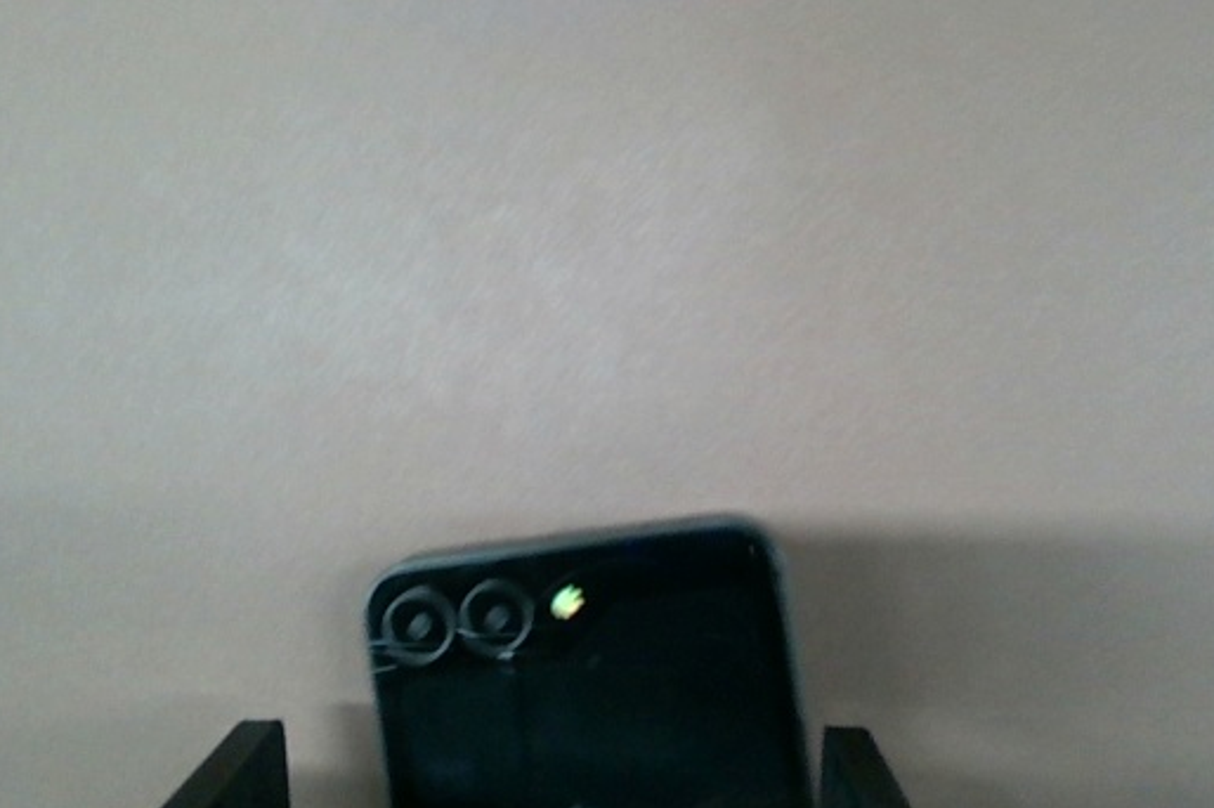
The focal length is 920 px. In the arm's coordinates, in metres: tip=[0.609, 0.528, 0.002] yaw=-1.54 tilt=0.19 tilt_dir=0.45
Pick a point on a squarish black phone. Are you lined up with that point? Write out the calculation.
Squarish black phone: at (584, 757)
Where the gripper would land: (562, 749)
Gap right in the image ~ 0.005 m
Gap up in the image ~ 0.001 m
Image right, in the arm's axes = (cos(yaw), sin(yaw)) = (cos(-1.54), sin(-1.54)) = (0.031, -1.000)
Image up, in the arm's axes = (-sin(yaw), cos(yaw)) = (1.000, 0.031)
Move = gap right * image right + gap up * image up = 0.005 * (0.031, -1.000) + 0.001 * (1.000, 0.031) = (0.001, -0.005) m
Goal = tip + move = (0.609, 0.528) + (0.001, -0.005) = (0.610, 0.523) m
Distance to move = sqrt(0.001**2 + (-0.005)**2) = 0.005 m
Lined up (within 0.02 m)? 0.005 < 0.02, so yes
